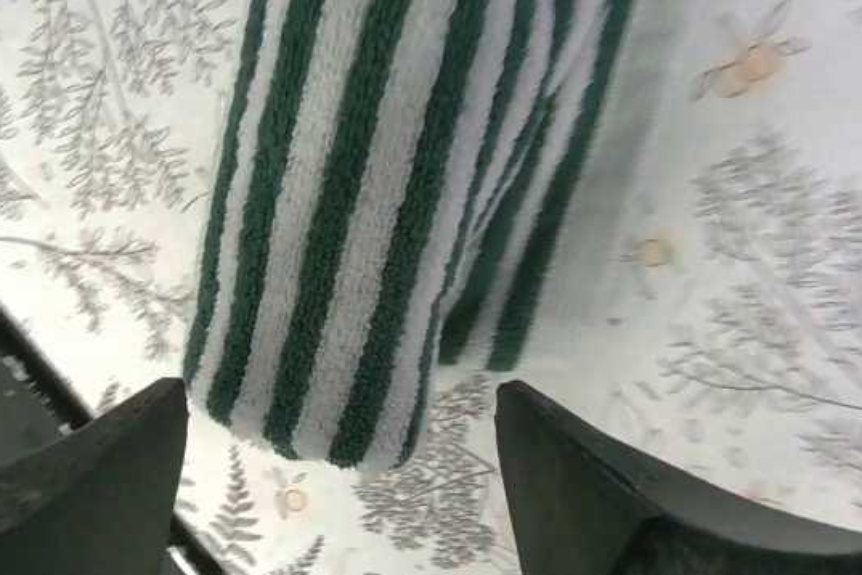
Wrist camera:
- The gripper needs to line up with the striped towel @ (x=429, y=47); what side-to-side move does that take? Use centimeters. Answer in JSON. Count right as positive.
- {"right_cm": 1.8}
- what depth is the striped towel at
Use centimeters. Answer in JSON.
- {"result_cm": 13.8}
